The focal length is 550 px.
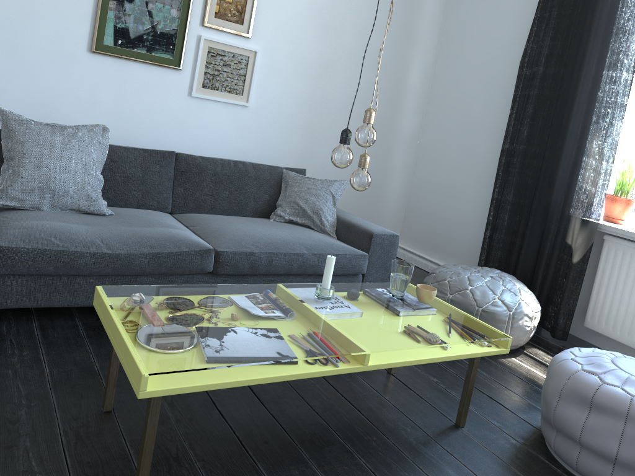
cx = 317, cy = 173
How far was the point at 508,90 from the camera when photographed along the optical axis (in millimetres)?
4051

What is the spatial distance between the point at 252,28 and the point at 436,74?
1.75 m

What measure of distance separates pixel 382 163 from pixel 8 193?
288cm

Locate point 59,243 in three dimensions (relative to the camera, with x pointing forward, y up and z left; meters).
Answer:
(2.31, -0.30, 1.09)

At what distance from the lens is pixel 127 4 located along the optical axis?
11.0ft

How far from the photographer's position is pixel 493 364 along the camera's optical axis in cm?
283

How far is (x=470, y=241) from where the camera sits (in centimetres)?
420

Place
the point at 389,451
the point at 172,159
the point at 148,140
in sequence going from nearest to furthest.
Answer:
the point at 389,451 → the point at 172,159 → the point at 148,140

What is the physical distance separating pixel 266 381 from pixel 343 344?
9437mm

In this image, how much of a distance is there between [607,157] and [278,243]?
2010mm

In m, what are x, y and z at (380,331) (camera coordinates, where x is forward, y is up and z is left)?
(10.60, -3.08, -1.22)

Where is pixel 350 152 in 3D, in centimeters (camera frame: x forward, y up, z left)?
(180, 7, -11)

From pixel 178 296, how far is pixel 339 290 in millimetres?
3406

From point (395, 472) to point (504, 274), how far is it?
1.74 m

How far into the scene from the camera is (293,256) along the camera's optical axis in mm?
2893

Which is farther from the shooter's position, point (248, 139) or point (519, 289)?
point (248, 139)

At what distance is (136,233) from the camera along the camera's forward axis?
261cm

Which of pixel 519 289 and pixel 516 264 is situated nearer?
pixel 519 289

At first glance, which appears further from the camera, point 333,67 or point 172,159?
point 333,67

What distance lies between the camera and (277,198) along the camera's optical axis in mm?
3634

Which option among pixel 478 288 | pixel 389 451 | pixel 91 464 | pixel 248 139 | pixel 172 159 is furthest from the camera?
pixel 248 139

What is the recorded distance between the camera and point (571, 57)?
3.49 meters

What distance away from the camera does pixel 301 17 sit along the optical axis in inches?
156
